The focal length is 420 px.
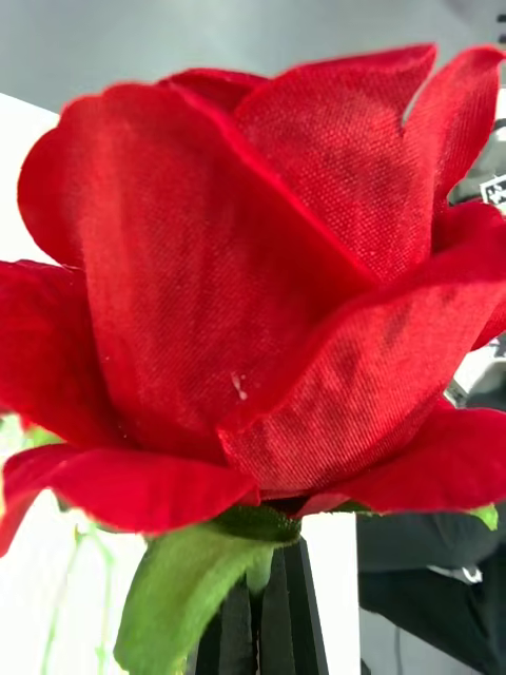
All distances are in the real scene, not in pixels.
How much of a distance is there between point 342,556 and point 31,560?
300 millimetres

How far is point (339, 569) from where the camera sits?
1.398 ft

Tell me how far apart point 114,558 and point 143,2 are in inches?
67.78

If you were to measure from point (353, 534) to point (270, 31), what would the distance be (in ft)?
6.381

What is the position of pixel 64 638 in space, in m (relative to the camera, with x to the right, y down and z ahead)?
(-0.122, 0.200, 0.274)

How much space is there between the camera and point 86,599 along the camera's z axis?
11.19 inches

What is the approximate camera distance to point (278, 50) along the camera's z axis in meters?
1.700

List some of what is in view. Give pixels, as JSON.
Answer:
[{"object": "deep-red fabric rose", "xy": [253, 284]}]

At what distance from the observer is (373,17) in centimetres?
213.1

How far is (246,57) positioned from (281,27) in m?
0.320

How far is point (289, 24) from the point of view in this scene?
5.817 ft

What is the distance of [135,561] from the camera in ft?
0.993

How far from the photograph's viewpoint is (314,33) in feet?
6.080

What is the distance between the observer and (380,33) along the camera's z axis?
2.132 meters

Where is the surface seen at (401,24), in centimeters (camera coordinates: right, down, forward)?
(84.4, -172.9, 225.4)
